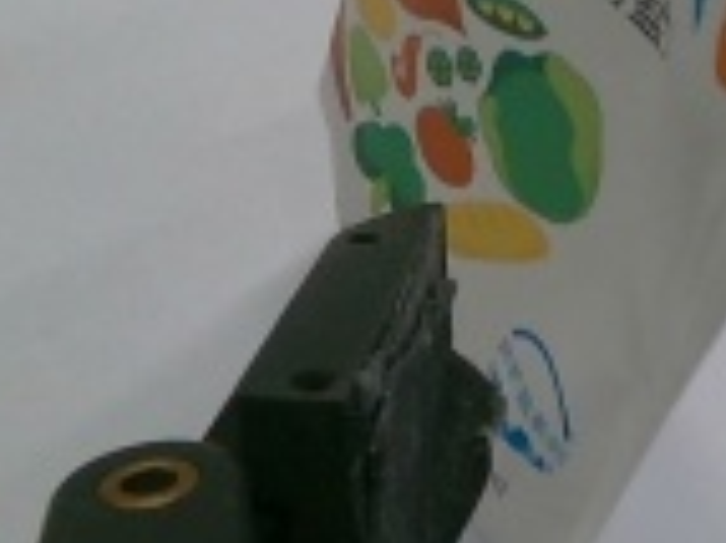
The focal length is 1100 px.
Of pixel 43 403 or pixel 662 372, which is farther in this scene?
pixel 43 403

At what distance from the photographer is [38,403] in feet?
0.577

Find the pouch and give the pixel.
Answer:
[627, 53]

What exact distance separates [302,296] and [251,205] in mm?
108

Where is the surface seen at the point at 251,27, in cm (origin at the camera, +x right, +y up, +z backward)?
(-2.0, 4.6, -21.7)

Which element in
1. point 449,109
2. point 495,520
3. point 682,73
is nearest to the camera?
point 682,73

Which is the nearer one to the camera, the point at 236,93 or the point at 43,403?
the point at 43,403

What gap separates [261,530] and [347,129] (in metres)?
0.083

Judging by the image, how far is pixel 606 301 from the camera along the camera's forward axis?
119 mm

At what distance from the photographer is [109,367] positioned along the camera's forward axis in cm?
17.9

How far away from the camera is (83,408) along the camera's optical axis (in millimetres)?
176

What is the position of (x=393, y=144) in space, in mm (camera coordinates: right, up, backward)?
(5, 16, -143)

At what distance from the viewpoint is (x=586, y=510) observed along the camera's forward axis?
0.437 ft

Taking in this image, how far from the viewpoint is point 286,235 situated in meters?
0.194

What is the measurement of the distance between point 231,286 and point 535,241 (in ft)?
0.244

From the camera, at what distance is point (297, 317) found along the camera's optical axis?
88mm

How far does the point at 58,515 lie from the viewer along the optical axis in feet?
0.243
